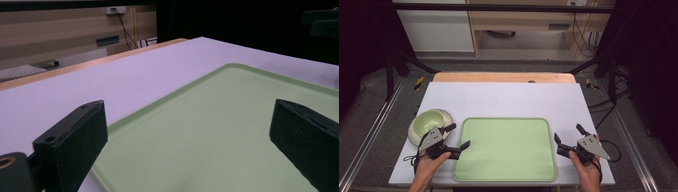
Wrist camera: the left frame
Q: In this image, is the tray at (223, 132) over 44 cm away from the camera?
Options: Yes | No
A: No
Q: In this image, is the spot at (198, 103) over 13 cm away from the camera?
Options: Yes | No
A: Yes
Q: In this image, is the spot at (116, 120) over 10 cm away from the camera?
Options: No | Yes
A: Yes
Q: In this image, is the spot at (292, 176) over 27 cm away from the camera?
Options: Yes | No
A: No
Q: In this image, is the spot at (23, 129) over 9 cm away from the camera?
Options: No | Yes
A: Yes
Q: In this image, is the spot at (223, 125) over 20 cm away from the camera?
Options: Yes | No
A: Yes
